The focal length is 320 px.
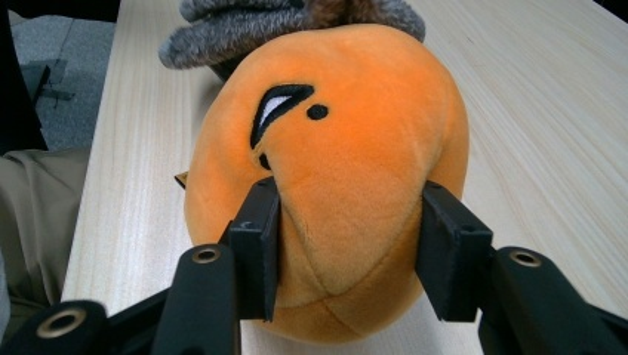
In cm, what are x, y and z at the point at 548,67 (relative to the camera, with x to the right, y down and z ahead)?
(24.1, -11.3, 32.8)

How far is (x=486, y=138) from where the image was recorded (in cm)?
25.0

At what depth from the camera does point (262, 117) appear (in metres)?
0.093

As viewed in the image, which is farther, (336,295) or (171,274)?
(171,274)

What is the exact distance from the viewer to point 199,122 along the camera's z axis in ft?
0.739

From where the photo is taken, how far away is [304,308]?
8.5 cm

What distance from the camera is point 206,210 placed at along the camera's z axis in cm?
10.0

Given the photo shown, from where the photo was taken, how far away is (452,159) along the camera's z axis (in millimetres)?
99

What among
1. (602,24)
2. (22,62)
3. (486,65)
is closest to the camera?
(486,65)

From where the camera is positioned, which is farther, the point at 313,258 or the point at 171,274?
the point at 171,274

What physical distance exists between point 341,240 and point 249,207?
24mm

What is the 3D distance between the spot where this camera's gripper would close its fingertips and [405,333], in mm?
90

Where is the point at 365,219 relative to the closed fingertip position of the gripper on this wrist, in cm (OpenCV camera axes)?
(0.4, 0.4, -3.2)

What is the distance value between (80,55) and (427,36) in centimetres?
145.4

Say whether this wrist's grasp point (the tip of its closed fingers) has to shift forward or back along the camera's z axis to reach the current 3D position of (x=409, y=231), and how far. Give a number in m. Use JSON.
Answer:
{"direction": "back", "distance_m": 0.027}

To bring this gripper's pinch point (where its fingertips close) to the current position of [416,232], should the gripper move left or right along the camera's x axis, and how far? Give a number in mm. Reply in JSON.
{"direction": "right", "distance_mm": 19}

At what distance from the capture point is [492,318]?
0.220 feet

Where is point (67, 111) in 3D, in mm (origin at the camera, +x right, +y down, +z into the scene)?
(-847, -226, 1098)

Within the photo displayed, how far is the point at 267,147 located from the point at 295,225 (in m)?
0.024

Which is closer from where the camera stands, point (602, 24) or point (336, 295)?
point (336, 295)

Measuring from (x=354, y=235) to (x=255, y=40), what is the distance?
130 mm

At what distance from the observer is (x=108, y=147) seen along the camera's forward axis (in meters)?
0.204

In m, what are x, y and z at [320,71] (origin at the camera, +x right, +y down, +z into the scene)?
(0.002, -0.031, 0.093)

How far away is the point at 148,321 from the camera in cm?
6.3

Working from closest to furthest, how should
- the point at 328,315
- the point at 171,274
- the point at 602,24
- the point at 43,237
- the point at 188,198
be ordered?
the point at 328,315 → the point at 188,198 → the point at 171,274 → the point at 43,237 → the point at 602,24

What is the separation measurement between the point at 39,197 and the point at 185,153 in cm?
15.3

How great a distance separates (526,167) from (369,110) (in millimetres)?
207
